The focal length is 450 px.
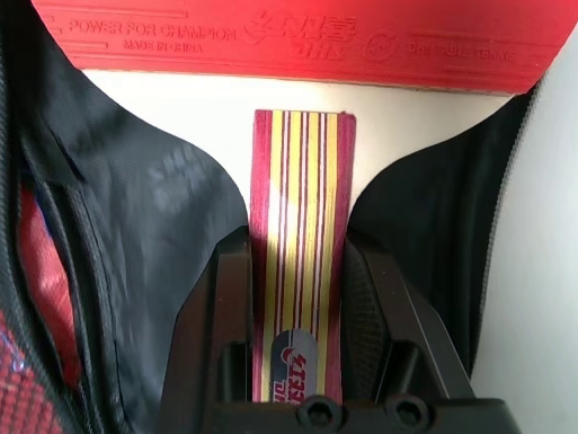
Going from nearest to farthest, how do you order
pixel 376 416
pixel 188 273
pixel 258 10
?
1. pixel 376 416
2. pixel 258 10
3. pixel 188 273

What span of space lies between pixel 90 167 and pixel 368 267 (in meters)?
0.098

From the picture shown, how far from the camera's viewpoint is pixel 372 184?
0.136 meters

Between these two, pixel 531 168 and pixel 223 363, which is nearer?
pixel 223 363

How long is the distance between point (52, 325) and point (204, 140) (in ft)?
0.296

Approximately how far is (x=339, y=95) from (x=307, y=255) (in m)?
0.044

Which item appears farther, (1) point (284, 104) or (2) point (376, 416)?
(1) point (284, 104)

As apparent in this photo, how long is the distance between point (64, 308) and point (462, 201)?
0.455ft

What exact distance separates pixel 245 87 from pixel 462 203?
7.8 centimetres

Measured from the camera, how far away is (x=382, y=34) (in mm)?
112

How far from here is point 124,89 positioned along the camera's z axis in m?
0.113

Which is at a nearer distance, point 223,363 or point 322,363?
point 223,363

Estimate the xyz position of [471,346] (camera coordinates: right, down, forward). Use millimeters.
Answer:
(61, 43, 150)

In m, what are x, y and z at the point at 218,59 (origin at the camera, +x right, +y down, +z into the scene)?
(-0.018, -0.040, 0.111)

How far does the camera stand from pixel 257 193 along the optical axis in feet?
0.393

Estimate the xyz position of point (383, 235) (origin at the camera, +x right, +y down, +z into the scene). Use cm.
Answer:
(3.0, 0.6, 14.2)

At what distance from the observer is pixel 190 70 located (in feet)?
0.368

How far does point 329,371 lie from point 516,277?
67 millimetres

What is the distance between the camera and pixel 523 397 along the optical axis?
0.481 feet

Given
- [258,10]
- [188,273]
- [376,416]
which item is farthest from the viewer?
[188,273]

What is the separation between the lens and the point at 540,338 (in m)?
0.144

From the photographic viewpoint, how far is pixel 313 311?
0.125 metres

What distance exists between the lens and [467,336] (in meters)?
0.146
